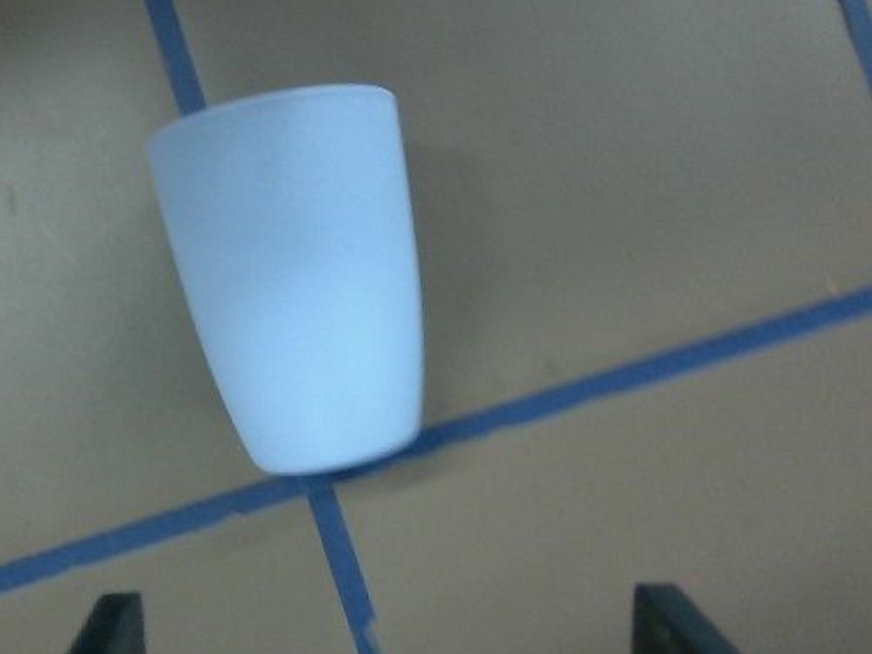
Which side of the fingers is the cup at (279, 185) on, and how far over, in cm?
left: 2.5

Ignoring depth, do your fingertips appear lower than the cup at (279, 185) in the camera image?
yes

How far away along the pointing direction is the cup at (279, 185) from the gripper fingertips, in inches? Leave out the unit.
2.6

